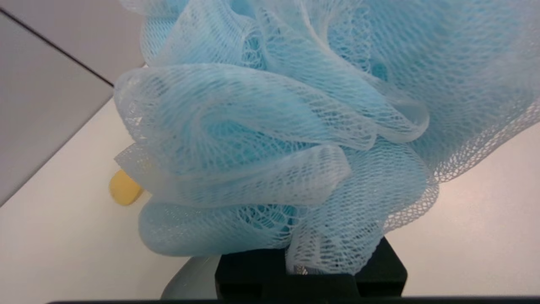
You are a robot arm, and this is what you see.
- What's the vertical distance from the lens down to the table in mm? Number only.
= 319
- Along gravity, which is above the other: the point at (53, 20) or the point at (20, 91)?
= point at (53, 20)
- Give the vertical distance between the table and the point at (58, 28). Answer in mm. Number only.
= 119
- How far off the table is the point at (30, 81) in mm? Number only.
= 99
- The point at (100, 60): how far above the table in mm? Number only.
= 62
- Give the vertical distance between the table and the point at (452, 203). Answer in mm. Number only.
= 0
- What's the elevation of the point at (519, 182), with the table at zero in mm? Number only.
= 0
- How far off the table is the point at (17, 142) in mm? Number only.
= 57
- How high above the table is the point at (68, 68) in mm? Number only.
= 81
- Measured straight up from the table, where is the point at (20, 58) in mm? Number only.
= 122
